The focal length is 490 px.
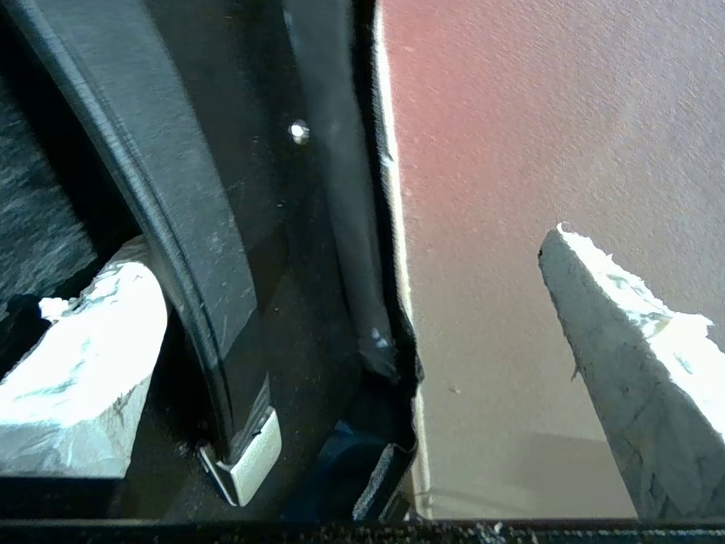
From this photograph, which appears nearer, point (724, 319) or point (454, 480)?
point (724, 319)

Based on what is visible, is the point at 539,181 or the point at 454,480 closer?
the point at 539,181

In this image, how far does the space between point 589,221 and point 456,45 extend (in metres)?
0.166

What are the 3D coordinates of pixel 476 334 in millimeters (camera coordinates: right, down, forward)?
(114, 63, 501)

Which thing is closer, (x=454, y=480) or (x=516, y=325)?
(x=516, y=325)

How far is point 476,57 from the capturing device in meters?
0.362

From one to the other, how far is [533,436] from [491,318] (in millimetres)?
155

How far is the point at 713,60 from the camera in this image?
29.7 centimetres

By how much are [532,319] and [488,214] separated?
0.359 feet

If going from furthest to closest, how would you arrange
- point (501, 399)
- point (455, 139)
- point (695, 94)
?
point (501, 399) > point (455, 139) > point (695, 94)

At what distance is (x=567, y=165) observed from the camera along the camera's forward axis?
0.371 m

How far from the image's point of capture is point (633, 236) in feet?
1.219

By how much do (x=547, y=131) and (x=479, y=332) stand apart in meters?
0.211

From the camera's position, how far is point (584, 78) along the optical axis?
1.097ft

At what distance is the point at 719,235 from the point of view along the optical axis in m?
0.343

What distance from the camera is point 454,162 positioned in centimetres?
41.3

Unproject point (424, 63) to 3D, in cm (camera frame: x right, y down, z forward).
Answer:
(4.7, -16.0, 37.8)

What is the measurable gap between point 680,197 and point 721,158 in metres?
0.033

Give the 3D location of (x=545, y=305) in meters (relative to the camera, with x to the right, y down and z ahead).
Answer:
(0.160, 0.030, 0.444)

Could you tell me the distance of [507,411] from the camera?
1.769 ft

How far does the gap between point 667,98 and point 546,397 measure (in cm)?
29.5

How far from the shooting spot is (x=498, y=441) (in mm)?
573

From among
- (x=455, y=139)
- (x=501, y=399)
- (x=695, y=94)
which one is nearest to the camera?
(x=695, y=94)
